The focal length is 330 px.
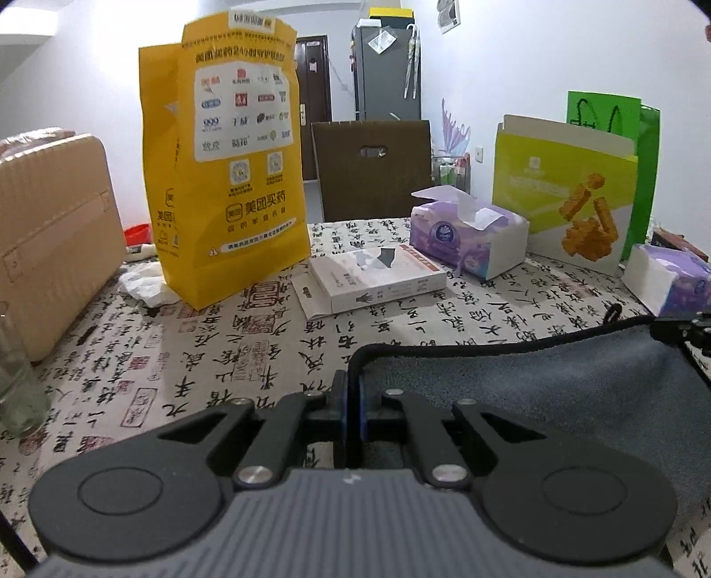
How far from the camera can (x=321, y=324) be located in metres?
0.306

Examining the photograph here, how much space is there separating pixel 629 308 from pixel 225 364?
1.447ft

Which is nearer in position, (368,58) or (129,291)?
(129,291)

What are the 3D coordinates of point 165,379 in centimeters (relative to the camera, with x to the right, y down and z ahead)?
(-16.0, 7.1, 24.4)

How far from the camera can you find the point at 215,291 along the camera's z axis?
33.9 cm

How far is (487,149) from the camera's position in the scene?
5.163 feet

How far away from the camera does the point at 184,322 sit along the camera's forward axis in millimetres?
316

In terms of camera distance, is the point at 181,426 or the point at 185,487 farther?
the point at 181,426

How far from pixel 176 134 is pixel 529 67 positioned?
1.414 m

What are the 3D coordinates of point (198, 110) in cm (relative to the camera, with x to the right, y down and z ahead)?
(-13.9, -16.6, 24.1)

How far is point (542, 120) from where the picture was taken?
349 mm

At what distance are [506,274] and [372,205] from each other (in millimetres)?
769

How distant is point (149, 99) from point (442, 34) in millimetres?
2352

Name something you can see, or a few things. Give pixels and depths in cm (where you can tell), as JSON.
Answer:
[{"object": "beige case", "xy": [49, 240]}, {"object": "towel", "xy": [533, 391]}, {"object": "glass", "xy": [18, 383]}, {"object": "tablecloth", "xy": [222, 356], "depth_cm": 27.1}, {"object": "yellow paper bag", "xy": [222, 169], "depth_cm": 27.4}, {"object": "open tissue pack", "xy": [467, 240], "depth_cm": 35.8}]

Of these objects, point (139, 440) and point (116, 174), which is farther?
point (116, 174)

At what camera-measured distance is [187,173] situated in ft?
0.870

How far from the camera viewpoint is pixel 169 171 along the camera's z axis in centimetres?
30.0

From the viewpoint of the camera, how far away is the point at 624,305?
0.301 meters
